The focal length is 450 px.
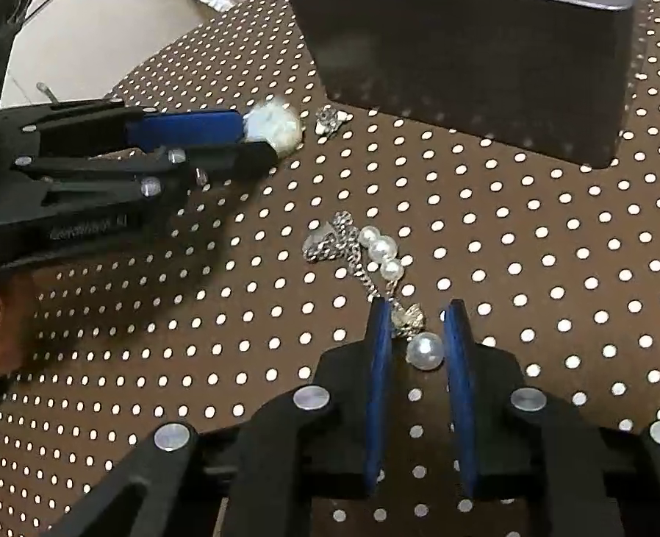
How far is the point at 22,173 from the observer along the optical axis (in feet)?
0.40

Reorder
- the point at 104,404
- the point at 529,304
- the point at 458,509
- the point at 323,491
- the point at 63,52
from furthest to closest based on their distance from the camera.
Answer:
the point at 63,52, the point at 104,404, the point at 529,304, the point at 458,509, the point at 323,491

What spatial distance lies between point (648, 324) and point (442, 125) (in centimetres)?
11.7

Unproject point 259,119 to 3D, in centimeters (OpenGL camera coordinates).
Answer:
(-3.6, 7.0, -20.9)

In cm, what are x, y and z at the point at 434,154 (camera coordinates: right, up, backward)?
(4.2, 4.6, -17.7)

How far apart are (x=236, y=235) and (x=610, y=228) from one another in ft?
0.48

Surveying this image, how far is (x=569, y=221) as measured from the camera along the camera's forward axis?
141mm

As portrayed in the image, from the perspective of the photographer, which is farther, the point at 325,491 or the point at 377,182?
the point at 377,182

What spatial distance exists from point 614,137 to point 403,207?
0.274ft

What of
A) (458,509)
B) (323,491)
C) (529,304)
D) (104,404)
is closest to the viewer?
(323,491)

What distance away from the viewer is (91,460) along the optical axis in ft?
0.52

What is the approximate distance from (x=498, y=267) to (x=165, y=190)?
11.4cm

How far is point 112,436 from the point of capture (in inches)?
6.31

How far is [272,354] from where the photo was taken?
155 mm

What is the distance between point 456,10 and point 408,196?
2.82 inches

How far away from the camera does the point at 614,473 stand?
2.47 inches

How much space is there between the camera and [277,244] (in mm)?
180

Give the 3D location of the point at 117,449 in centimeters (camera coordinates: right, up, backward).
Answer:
(-8.5, -7.3, -15.5)

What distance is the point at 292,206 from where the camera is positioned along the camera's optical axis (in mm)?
189

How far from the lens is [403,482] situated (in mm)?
119

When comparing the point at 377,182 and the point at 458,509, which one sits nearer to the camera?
the point at 458,509

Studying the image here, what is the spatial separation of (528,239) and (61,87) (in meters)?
0.94

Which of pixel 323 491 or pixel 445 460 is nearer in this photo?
pixel 323 491
